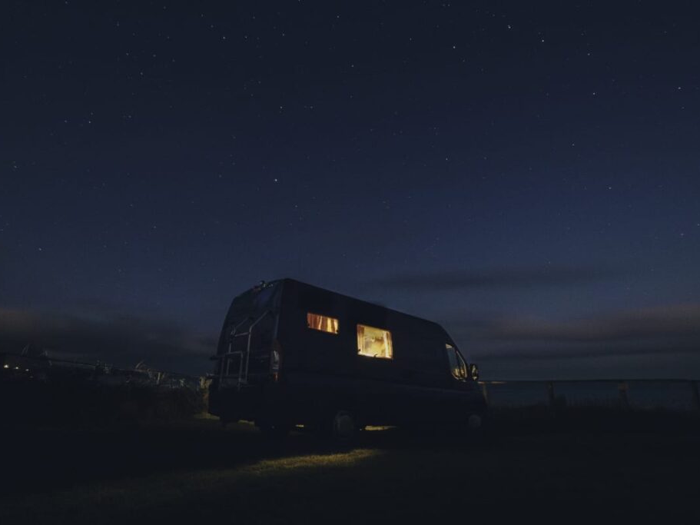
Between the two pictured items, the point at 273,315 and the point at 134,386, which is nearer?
the point at 273,315

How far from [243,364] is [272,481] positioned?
133 inches

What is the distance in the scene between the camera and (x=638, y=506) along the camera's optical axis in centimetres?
427

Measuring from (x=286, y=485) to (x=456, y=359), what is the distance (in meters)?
7.34

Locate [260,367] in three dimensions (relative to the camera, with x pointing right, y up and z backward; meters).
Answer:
(-1.58, -1.85, -7.96)

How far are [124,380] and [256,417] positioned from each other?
790 centimetres

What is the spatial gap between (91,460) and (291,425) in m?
2.95

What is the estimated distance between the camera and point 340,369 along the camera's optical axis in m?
8.53

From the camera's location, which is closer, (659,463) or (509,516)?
(509,516)

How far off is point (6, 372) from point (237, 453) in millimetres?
7592

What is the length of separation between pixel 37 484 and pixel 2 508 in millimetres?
1105

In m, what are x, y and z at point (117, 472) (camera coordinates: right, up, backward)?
(-2.86, -2.59, -5.55)

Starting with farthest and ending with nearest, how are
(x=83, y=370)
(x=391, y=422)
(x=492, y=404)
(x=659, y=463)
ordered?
1. (x=492, y=404)
2. (x=83, y=370)
3. (x=391, y=422)
4. (x=659, y=463)

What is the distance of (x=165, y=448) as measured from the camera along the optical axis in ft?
25.2

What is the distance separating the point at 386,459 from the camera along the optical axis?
7.01m

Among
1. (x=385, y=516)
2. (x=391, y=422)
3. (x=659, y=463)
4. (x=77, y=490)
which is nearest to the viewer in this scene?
(x=385, y=516)

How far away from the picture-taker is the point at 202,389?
1583 cm

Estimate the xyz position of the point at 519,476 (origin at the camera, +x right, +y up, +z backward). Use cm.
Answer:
(205, -262, -565)

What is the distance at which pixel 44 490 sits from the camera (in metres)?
4.51

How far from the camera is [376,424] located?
9069 mm

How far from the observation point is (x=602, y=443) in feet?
29.8

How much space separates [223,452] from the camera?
7419 millimetres

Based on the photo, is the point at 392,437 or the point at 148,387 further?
the point at 148,387
